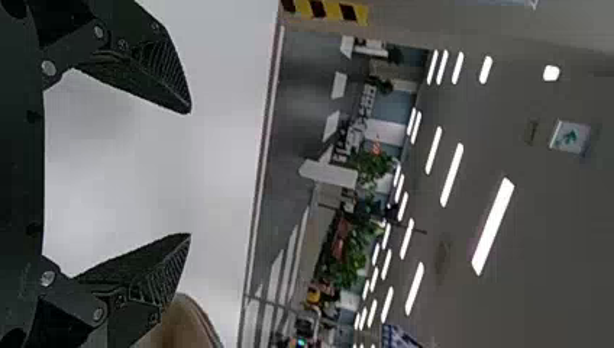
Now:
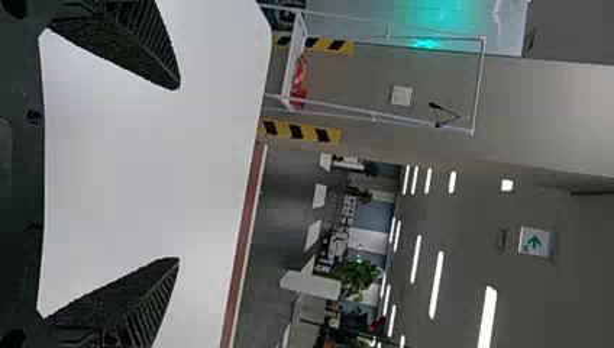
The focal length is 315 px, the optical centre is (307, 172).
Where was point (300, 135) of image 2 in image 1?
[322, 13]
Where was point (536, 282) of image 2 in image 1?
[559, 176]
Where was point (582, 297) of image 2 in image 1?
[606, 192]
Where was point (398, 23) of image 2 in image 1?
out of view
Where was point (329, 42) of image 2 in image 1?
out of view
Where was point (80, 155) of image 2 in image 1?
out of view
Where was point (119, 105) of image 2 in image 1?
out of view
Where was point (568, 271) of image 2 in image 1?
[598, 166]
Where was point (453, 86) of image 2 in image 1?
out of view
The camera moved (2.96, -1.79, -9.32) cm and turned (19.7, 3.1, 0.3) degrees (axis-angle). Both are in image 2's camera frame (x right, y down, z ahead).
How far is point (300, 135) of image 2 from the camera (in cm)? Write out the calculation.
In image 1: (322, 13)
Lens distortion: small
Corrected for the turn = (322, 13) rotated by (-19.7, -3.1, -0.3) degrees = (304, 133)
Disparity in x = 304 − 300 = 4 px, too small to triangulate
Depth ≈ 218.5 cm
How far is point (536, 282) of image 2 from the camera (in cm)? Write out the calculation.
In image 1: (559, 176)
Lens distortion: small
Corrected for the turn = (559, 176) rotated by (-19.7, -3.1, -0.3) degrees = (547, 285)
Disparity in x = 547 − 536 = 11 px
Pixels from centre = 547 − 307 = 240 px
Depth = (focal length × move right − pixels from centre × move ahead) / disparity = (315 × 2.96 − 240 × (-9.32)) / 11 = (932.4 − (-2236.8)) / 11 = 3169.2 / 11 = 288.1 cm
